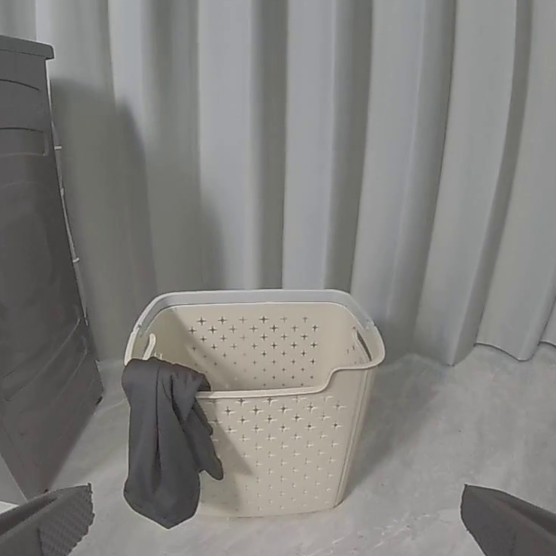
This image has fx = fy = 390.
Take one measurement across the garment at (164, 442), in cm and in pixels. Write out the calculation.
Real size ≈ 11.8 cm
Edge pixels: (127, 443), (213, 441)
Apparent size = √((213 − 127)² + (443 − 441)²) = 86 px
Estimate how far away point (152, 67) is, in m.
0.752
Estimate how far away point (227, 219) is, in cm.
94.6
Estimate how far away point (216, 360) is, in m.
0.785
